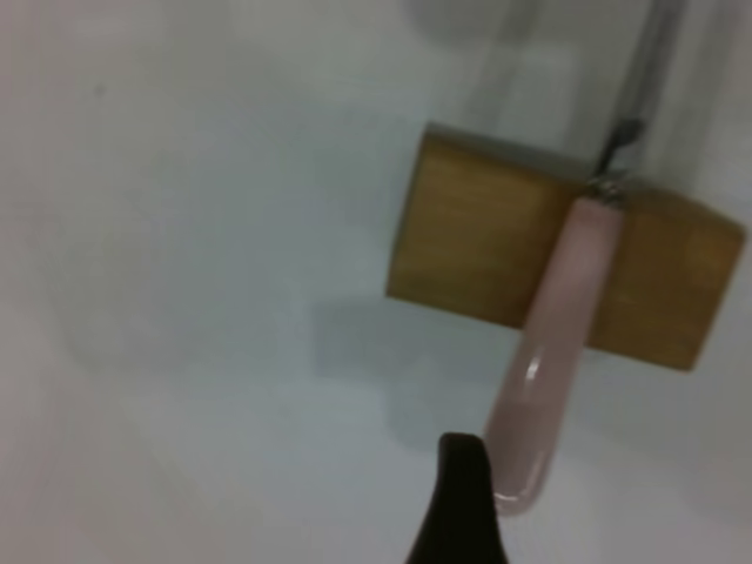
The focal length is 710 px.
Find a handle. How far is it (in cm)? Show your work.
Position in the image: (523, 423)
Endpoints: (518, 348), (574, 365)
Size in pixels = sqrt((574 - 518)**2 + (365 - 348)**2) = 59 px
Actual size ~ 1.1 cm
Depth = focal length * actual size / size in pixels = 710 * 1.1 / 59 = 13.2 cm
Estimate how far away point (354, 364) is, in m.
0.181
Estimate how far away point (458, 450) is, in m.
0.115
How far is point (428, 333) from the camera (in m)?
0.177
